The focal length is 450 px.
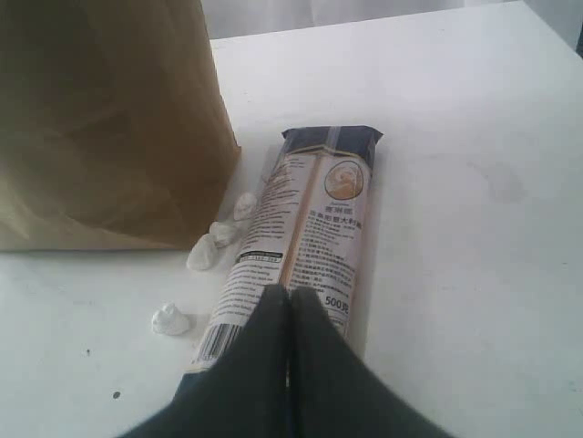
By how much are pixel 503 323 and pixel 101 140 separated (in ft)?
0.878

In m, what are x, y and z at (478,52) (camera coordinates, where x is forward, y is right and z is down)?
(0.543, 0.225, -0.177)

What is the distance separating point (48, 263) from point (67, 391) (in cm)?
12.9

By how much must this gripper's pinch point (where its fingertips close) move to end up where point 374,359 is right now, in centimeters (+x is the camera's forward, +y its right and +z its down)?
(14.9, 5.0, 6.3)

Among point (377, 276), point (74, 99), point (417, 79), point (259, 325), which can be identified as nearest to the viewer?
point (259, 325)

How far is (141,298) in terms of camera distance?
0.332 m

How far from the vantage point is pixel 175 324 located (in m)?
0.301

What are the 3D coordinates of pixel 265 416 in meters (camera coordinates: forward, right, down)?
(0.063, -0.004, 0.030)

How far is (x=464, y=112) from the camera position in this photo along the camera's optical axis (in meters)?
0.451

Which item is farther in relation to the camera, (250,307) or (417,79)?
(417,79)

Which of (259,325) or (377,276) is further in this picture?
(377,276)

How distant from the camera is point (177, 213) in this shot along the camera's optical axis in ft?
1.114

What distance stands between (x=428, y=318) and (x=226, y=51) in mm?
513

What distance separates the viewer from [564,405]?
234 mm

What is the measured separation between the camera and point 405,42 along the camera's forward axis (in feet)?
1.954

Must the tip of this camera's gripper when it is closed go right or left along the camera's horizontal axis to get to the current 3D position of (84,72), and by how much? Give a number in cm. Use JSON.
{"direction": "left", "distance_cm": 11.1}

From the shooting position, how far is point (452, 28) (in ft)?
1.990

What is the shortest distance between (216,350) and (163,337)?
6.2 cm

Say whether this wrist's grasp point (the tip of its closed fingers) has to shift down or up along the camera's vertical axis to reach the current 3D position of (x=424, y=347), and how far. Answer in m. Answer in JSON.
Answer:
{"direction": "down", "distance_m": 0.056}

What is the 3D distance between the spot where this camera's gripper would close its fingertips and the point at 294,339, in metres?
0.026

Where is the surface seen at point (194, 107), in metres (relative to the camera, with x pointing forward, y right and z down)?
(0.322, -0.069, -0.066)

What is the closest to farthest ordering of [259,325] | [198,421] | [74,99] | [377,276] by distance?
[198,421]
[259,325]
[74,99]
[377,276]

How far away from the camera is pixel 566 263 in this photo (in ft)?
0.983

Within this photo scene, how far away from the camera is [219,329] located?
27.1 cm

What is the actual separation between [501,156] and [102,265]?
0.347m

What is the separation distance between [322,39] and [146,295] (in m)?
0.458
